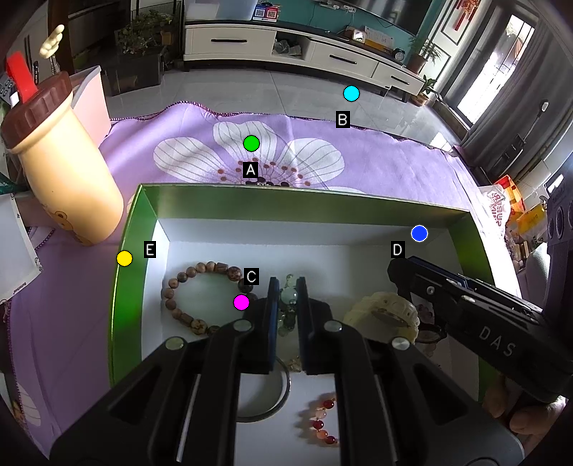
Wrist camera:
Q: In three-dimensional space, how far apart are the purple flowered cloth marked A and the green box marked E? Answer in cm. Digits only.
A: 19
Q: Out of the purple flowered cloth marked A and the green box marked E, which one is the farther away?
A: purple flowered cloth
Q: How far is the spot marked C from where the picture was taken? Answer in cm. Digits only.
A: 15
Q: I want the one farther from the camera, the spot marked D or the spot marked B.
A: spot marked B
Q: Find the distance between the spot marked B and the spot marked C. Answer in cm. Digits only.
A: 177
